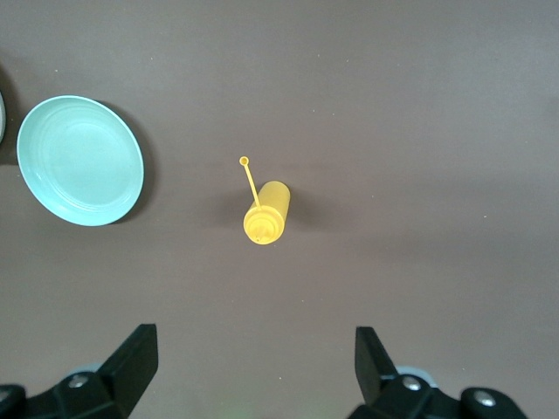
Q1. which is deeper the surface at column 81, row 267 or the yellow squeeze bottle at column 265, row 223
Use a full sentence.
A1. When the surface at column 81, row 267 and the yellow squeeze bottle at column 265, row 223 are compared by camera distance, the farther is the surface at column 81, row 267.

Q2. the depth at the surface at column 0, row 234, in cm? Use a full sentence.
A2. Relative to the camera, the surface at column 0, row 234 sits at a depth of 58.4 cm.

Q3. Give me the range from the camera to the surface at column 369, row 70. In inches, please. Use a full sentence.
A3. Seen from the camera, the surface at column 369, row 70 lies at a depth of 18.2 in.

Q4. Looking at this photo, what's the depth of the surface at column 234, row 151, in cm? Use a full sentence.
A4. Seen from the camera, the surface at column 234, row 151 lies at a depth of 51.0 cm.

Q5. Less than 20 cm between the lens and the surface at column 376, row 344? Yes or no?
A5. yes

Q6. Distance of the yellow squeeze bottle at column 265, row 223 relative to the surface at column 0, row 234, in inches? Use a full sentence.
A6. In the real scene, the surface at column 0, row 234 and the yellow squeeze bottle at column 265, row 223 are separated by 20.3 in, point to point.

